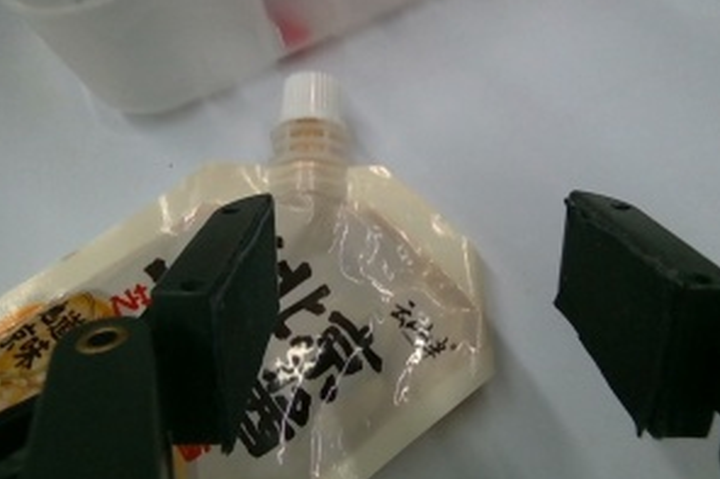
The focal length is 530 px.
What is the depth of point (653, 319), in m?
0.072
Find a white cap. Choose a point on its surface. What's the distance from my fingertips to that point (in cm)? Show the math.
Where the fingertips would meet: pixel (417, 235), depth ≈ 11.2 cm
White cap: pixel (310, 88), depth ≈ 14.6 cm
Forward = object depth - fingertip depth = 14.6 - 11.2 = 3.4 cm
Right of the fingertips ≈ -2.7 cm
Down from the fingertips ≈ -3.8 cm
Straight-line distance = sqrt(forward^2 + right^2 + down^2) = sqrt(3.4^2 + (-2.7)^2 + (-3.8)^2) = 5.8 cm
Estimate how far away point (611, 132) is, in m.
0.156
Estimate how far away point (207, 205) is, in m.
0.142
